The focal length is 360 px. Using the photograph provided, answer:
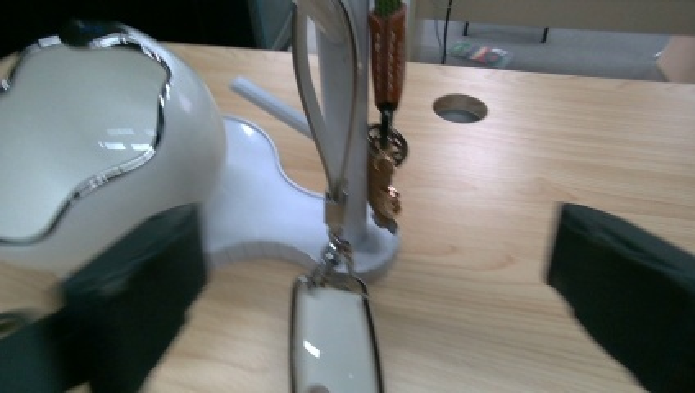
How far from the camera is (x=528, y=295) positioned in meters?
0.195

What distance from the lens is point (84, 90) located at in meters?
0.215

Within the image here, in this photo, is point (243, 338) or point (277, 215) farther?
point (277, 215)

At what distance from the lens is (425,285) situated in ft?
0.663

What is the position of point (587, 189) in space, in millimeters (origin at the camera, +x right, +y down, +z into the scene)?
(170, -6, 249)

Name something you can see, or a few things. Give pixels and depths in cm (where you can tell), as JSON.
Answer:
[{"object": "white metal-rimmed tag", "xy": [333, 339]}, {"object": "bowl", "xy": [81, 140], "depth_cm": 22.6}, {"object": "brown strap", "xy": [386, 56], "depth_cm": 12.9}, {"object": "post", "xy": [341, 99], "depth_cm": 14.3}]

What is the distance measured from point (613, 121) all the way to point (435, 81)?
0.161 m

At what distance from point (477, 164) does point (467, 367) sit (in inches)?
6.05

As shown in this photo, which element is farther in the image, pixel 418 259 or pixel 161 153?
pixel 418 259

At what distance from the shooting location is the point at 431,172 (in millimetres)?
267

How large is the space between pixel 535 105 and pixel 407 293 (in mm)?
232

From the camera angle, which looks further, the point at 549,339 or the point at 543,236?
the point at 543,236

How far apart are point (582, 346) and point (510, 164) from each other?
0.138 m

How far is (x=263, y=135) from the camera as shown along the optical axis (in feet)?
0.936

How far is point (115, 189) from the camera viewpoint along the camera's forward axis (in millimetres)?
146

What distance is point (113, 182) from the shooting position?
0.145 meters

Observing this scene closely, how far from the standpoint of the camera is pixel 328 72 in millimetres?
135

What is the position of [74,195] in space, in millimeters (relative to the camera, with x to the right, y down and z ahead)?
(-109, -1, 141)
